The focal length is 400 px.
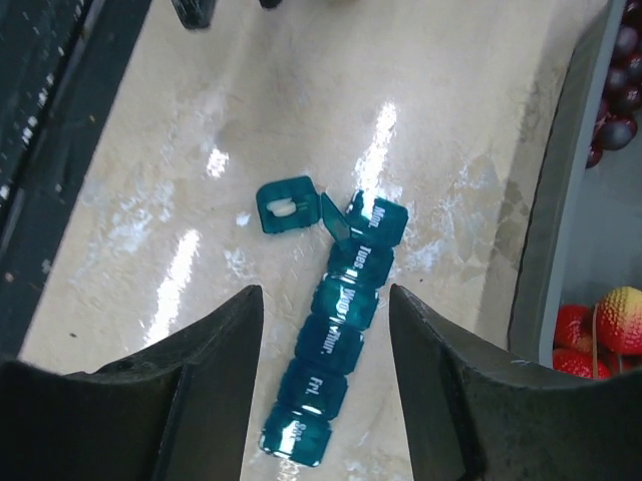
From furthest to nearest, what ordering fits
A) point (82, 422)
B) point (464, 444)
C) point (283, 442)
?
point (283, 442) → point (464, 444) → point (82, 422)

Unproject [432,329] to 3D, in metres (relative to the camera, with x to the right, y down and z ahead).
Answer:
(0.026, 0.021, 0.100)

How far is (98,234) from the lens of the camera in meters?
0.257

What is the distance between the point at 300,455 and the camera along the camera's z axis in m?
0.234

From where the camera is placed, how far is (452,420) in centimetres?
7.4

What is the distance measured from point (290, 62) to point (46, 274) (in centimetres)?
22.0

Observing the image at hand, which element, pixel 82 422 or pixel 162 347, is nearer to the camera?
pixel 82 422

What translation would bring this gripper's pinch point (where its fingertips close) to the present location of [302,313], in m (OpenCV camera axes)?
(-0.016, 0.027, 0.118)

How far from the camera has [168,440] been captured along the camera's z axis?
62 millimetres

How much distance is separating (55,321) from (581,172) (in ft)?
1.112

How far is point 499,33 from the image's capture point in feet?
1.016

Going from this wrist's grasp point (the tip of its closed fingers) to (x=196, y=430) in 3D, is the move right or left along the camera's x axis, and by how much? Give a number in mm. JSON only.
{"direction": "left", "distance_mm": 24}

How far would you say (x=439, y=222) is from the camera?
0.286 m

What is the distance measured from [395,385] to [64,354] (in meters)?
0.216

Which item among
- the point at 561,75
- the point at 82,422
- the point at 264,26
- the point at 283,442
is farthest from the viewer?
the point at 561,75

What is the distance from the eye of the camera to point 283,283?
0.268m

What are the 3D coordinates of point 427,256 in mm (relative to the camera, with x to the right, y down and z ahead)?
(71, 7, 282)

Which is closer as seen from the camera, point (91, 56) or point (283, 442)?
point (283, 442)

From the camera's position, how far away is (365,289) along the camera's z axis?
0.823 ft

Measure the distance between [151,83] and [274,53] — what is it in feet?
0.291

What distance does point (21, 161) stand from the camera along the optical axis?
0.255m

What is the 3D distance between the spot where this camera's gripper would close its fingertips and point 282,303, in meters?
0.122

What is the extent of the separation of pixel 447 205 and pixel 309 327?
13.4cm

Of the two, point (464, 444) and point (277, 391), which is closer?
point (464, 444)

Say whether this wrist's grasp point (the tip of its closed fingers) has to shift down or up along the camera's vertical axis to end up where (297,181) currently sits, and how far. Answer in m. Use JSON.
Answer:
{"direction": "up", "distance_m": 0.059}

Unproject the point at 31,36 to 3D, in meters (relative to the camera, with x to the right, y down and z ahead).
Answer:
(-0.200, -0.141, 0.263)

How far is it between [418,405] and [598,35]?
0.285 m
